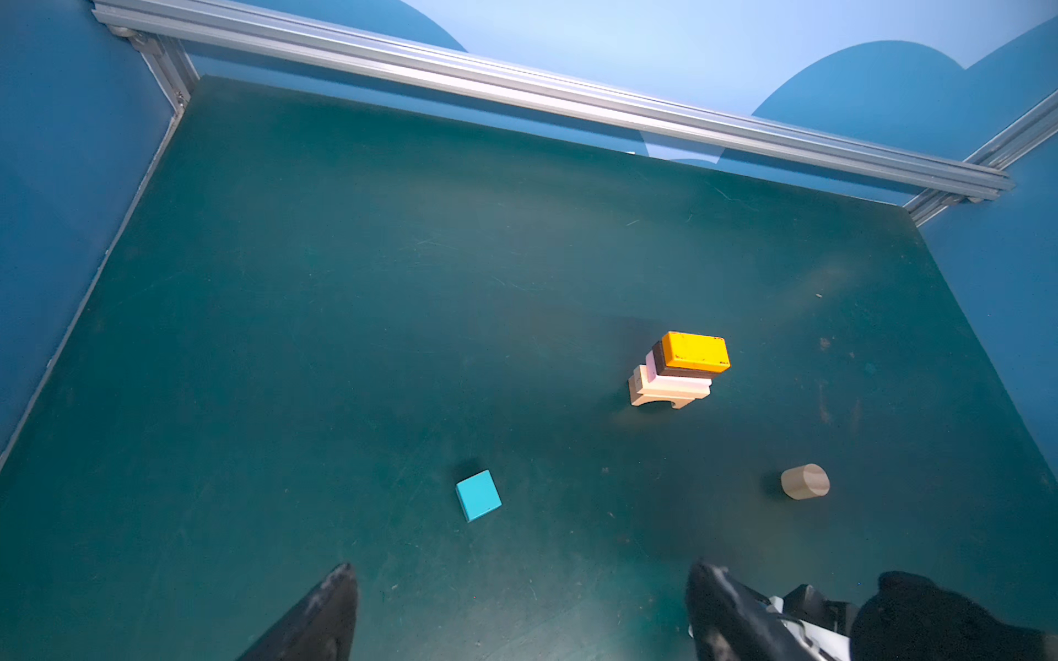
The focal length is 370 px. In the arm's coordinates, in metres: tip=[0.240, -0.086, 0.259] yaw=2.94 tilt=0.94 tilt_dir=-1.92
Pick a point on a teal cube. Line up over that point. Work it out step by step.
Teal cube: pixel (477, 496)
Going straight down, the gripper lands at: (459, 564)
Gap right in the image ≈ 0.010 m
Gap up in the image ≈ 0.048 m
Image right, in the arm's axes = (cos(yaw), sin(yaw)) = (cos(2.94), sin(2.94)) = (-0.980, 0.200)
Image up, in the arm's axes = (-sin(yaw), cos(yaw)) = (-0.200, -0.980)
Move = gap right × image right + gap up × image up = 0.010 × (-0.980, 0.200) + 0.048 × (-0.200, -0.980) = (-0.019, -0.045) m
Goal = tip + move = (0.240, -0.086) + (-0.019, -0.045) = (0.221, -0.131) m
Length of the move = √((-0.019)² + (-0.045)²) = 0.049 m
Lined up to begin with (within 0.02 m)? 0.049 ≥ 0.02, so no
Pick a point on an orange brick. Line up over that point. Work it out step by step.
Orange brick: pixel (695, 350)
Going straight down, the gripper lands at: (459, 564)
Gap right in the image ≈ 0.198 m
Gap up in the image ≈ 0.162 m
Image right, in the arm's axes = (cos(yaw), sin(yaw)) = (cos(2.94), sin(2.94)) = (-0.980, 0.200)
Image up, in the arm's axes = (-sin(yaw), cos(yaw)) = (-0.200, -0.980)
Move = gap right × image right + gap up × image up = 0.198 × (-0.980, 0.200) + 0.162 × (-0.200, -0.980) = (-0.226, -0.119) m
Goal = tip + move = (0.240, -0.086) + (-0.226, -0.119) = (0.014, -0.205) m
Length of the move = √((-0.226)² + (-0.119)²) = 0.255 m
Lined up to begin with (within 0.02 m)? 0.255 ≥ 0.02, so no
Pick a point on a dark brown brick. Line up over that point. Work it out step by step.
Dark brown brick: pixel (659, 356)
Going straight down, the gripper lands at: (459, 564)
Gap right in the image ≈ 0.172 m
Gap up in the image ≈ 0.163 m
Image right, in the arm's axes = (cos(yaw), sin(yaw)) = (cos(2.94), sin(2.94)) = (-0.980, 0.200)
Image up, in the arm's axes = (-sin(yaw), cos(yaw)) = (-0.200, -0.980)
Move = gap right × image right + gap up × image up = 0.172 × (-0.980, 0.200) + 0.163 × (-0.200, -0.980) = (-0.201, -0.125) m
Goal = tip + move = (0.240, -0.086) + (-0.201, -0.125) = (0.039, -0.211) m
Length of the move = √((-0.201)² + (-0.125)²) = 0.237 m
Lined up to begin with (within 0.02 m)? 0.237 ≥ 0.02, so no
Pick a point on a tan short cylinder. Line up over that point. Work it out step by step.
Tan short cylinder: pixel (805, 480)
Going straight down, the gripper lands at: (459, 564)
Gap right in the image ≈ 0.340 m
Gap up in the image ≈ 0.069 m
Image right, in the arm's axes = (cos(yaw), sin(yaw)) = (cos(2.94), sin(2.94)) = (-0.980, 0.200)
Image up, in the arm's axes = (-sin(yaw), cos(yaw)) = (-0.200, -0.980)
Move = gap right × image right + gap up × image up = 0.340 × (-0.980, 0.200) + 0.069 × (-0.200, -0.980) = (-0.347, 0.000) m
Goal = tip + move = (0.240, -0.086) + (-0.347, 0.000) = (-0.107, -0.086) m
Length of the move = √((-0.347)² + 0.000²) = 0.347 m
Lined up to begin with (within 0.02 m)? 0.347 ≥ 0.02, so no
